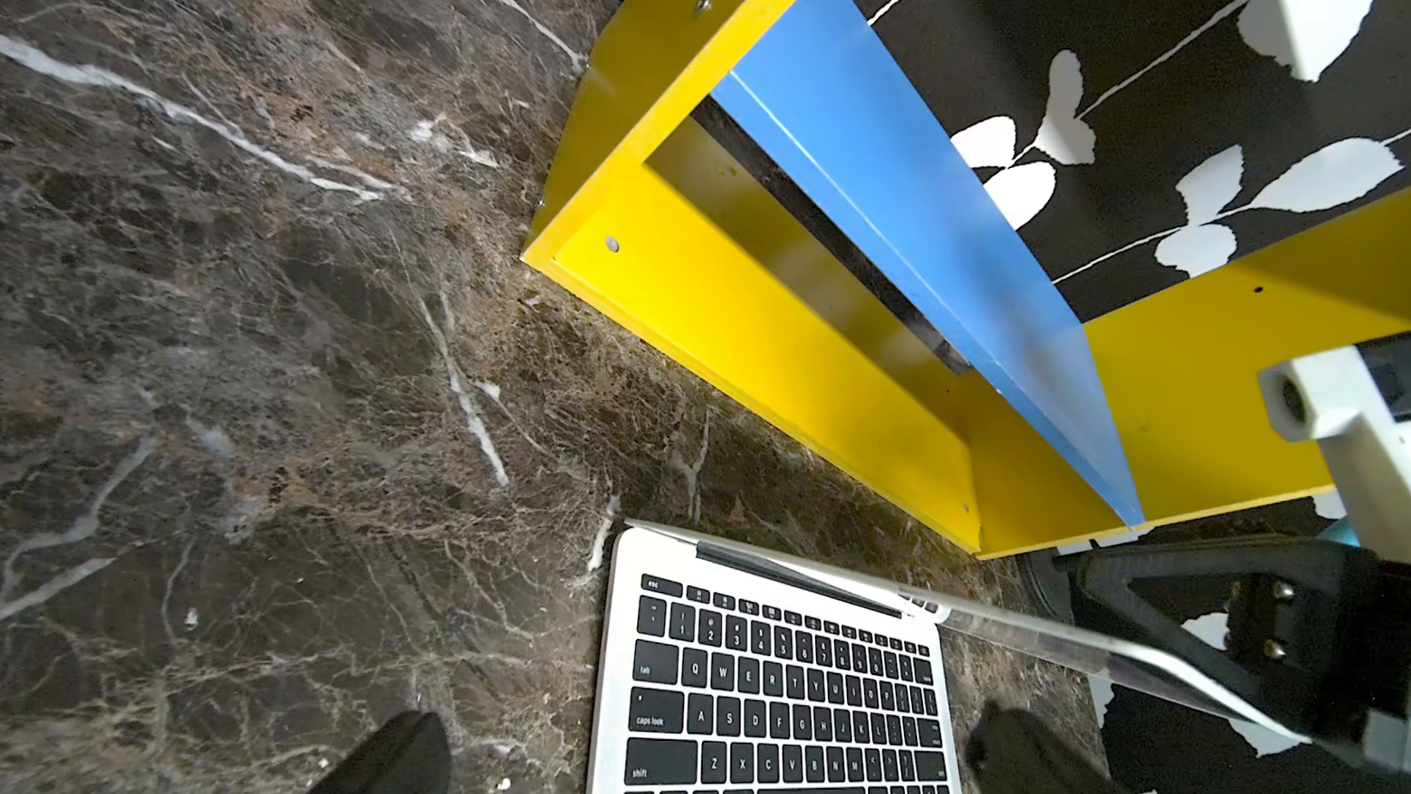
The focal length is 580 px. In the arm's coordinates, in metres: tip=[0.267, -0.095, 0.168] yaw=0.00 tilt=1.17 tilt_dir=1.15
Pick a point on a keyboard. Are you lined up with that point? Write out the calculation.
Keyboard: pixel (785, 729)
Going straight down, the gripper lands at: (387, 755)
Error right in the image ≈ 0.197 m
Error up in the image ≈ 0.014 m
Image right, in the arm's axes = (cos(yaw), sin(yaw)) = (cos(0.00), sin(0.00)) = (1.000, 0.000)
Image up, in the arm's axes = (-sin(yaw), cos(yaw)) = (0.000, 1.000)
Move = error right × image right + error up × image up = 0.197 × (1.000, 0.000) + 0.014 × (0.000, 1.000) = (0.197, 0.014) m
New position = tip + move = (0.267, -0.095) + (0.197, 0.014) = (0.464, -0.081) m
Distance to move = √(0.197² + 0.014²) = 0.197 m
Lined up (within 0.02 m)? 0.197 ≥ 0.02, so no
